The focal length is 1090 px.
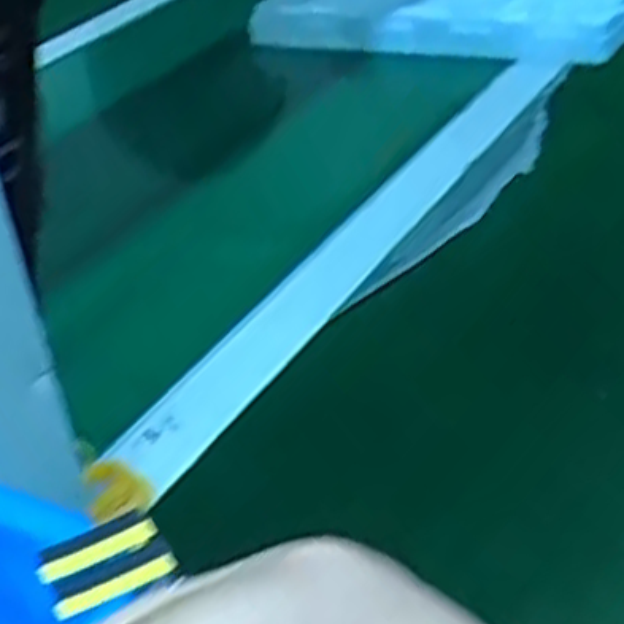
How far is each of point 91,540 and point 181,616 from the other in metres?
0.17

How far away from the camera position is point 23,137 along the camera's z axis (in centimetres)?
48.0

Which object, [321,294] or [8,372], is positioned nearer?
[8,372]

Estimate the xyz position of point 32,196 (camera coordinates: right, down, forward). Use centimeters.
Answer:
(-12.6, -5.2, 50.0)

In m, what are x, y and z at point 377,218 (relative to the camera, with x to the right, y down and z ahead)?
(0.040, -0.057, 0.677)

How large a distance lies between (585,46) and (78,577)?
63.5 cm

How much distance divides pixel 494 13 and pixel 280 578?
2.525 feet

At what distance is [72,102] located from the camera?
158.9 centimetres

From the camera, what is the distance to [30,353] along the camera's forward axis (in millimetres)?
379

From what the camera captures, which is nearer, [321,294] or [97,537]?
[97,537]

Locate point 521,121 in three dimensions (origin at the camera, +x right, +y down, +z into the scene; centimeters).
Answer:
(13.9, -12.6, 72.9)

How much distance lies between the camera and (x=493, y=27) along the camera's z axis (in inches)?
34.60

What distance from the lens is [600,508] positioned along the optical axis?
0.41 metres

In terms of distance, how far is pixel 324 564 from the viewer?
19.2 centimetres

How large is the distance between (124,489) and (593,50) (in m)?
0.54

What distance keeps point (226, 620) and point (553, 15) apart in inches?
29.19

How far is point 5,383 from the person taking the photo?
0.37m

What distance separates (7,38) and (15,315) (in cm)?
13.6

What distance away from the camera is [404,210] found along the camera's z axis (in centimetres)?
65.7

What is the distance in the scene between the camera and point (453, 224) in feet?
2.11
